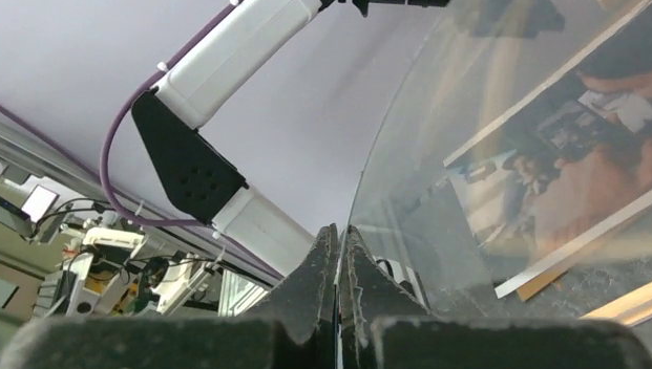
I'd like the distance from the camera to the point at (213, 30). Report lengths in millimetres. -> 426
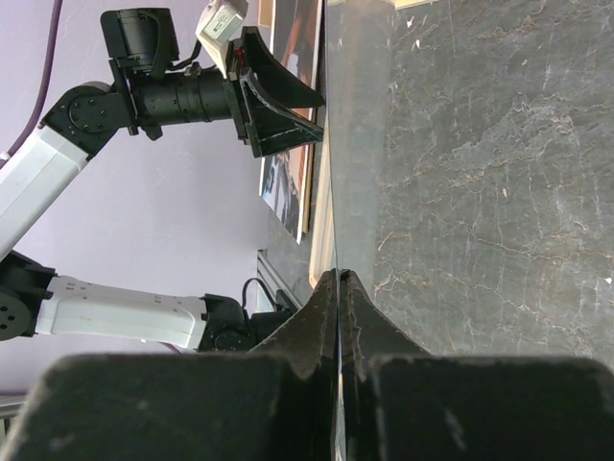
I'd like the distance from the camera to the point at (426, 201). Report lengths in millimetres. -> 323
